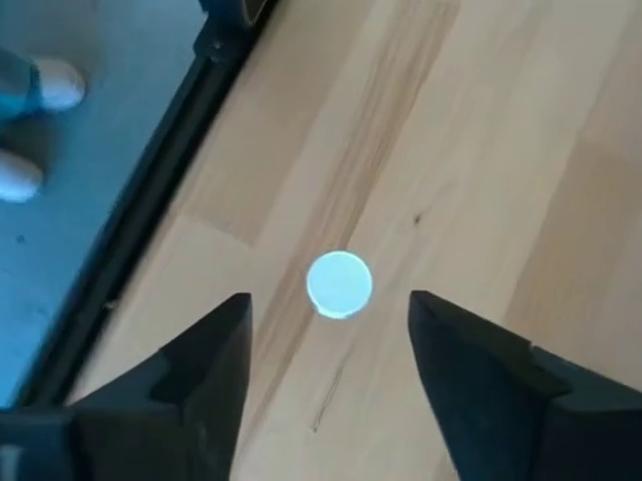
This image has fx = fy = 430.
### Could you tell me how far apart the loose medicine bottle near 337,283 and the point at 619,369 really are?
17.3 cm

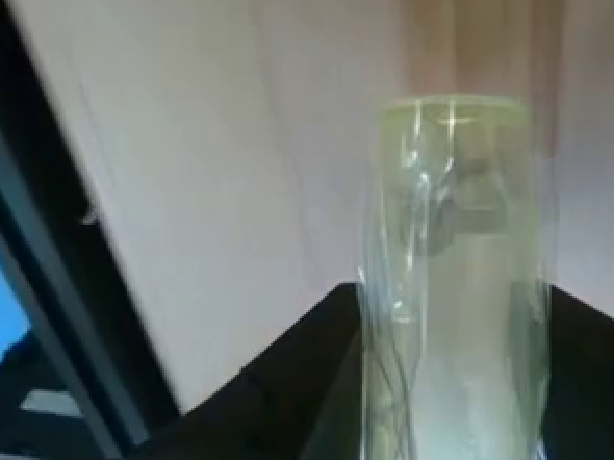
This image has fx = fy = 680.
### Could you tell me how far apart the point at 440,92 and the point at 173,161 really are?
5.5 cm

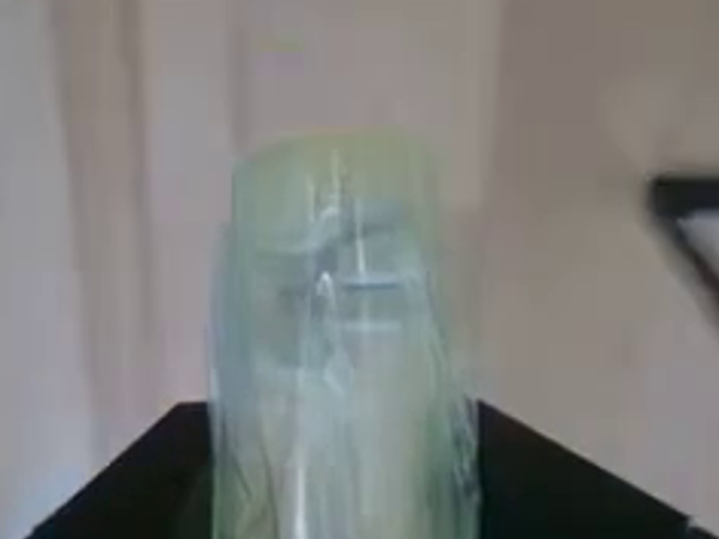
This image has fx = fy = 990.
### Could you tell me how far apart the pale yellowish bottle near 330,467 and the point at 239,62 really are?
18.2 cm

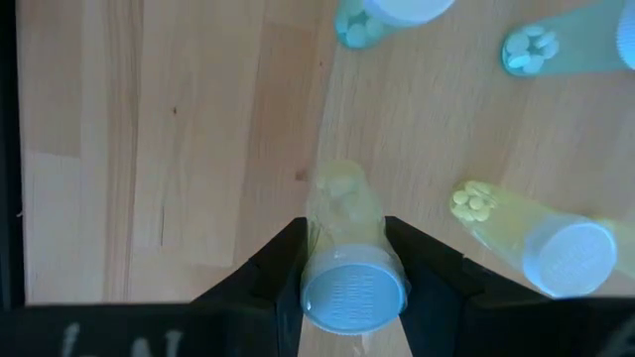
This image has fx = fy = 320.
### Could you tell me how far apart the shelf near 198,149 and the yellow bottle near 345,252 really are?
23.7 cm

